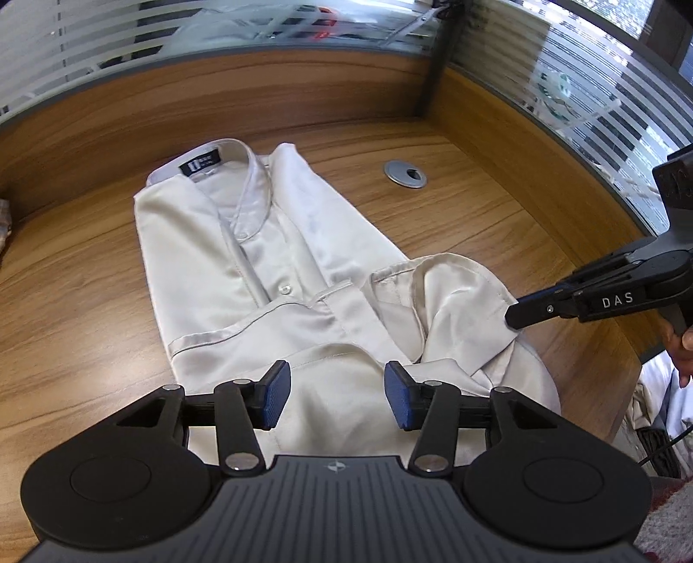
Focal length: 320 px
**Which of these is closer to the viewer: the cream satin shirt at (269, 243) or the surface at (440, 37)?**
I'd say the cream satin shirt at (269, 243).

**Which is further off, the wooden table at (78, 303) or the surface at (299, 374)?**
The more distant is the wooden table at (78, 303).

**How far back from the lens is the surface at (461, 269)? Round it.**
26cm, roughly.

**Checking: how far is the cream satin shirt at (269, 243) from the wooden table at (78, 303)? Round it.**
20cm or so.

